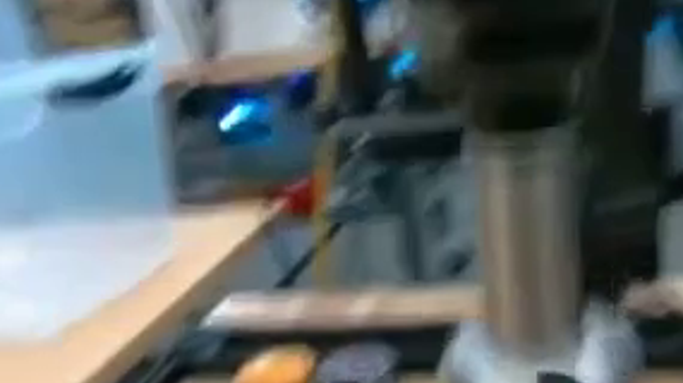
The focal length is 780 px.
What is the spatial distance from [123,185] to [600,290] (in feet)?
1.89

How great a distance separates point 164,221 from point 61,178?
18.2 centimetres

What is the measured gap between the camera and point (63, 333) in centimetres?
85.4

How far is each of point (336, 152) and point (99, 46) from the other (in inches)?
65.60

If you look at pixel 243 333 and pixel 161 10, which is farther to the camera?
pixel 161 10

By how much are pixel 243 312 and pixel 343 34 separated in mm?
381

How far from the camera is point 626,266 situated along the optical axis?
0.60 meters

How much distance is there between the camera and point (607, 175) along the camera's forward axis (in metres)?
0.57

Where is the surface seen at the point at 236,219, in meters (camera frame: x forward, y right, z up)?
(1.187, -0.157, -0.044)

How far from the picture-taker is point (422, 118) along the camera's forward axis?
104.8 centimetres

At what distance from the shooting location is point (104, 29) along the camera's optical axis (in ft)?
8.32

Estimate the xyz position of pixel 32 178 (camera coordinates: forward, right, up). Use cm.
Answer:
(81.8, -31.4, 1.1)

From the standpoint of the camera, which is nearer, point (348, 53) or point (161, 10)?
point (348, 53)

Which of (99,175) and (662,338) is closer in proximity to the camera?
(662,338)

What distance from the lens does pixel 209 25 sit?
8.028 feet

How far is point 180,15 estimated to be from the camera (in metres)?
2.41

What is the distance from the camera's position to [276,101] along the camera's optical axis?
258.2 centimetres
